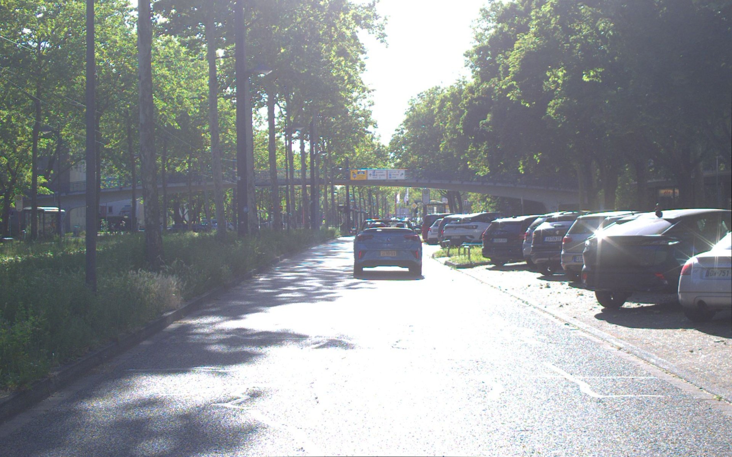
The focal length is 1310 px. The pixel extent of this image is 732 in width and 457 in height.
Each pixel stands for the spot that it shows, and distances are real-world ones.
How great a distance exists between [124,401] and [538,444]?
3.72 meters

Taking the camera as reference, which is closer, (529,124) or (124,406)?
(124,406)

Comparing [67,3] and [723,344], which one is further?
[67,3]

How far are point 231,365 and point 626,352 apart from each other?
4.59 m

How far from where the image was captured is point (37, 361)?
1085cm

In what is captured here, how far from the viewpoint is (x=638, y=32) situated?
32232mm

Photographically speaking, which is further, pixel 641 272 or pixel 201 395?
pixel 641 272

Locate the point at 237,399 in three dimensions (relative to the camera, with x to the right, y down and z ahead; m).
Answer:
(-1.06, 1.47, 10.98)

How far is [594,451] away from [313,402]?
2.83 m

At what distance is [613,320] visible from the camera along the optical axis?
750 inches

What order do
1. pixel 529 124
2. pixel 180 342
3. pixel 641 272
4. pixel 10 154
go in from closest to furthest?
pixel 180 342 < pixel 641 272 < pixel 529 124 < pixel 10 154

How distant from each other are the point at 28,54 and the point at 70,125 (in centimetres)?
1677

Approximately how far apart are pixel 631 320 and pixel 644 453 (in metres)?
10.3

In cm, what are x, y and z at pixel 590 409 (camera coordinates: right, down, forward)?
(183, 148, 1051)

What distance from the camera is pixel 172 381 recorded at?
12.3 m

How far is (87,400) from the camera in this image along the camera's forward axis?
1101 cm

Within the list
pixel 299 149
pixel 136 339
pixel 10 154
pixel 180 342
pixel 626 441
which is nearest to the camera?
pixel 626 441

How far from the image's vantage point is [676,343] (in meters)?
15.5

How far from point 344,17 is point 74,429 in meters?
37.0

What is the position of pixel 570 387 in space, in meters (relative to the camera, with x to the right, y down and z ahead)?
(1.87, 1.47, 11.77)

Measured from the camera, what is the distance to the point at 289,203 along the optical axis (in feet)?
200

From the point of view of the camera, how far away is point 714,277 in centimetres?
1666

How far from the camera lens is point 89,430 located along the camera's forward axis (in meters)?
9.36
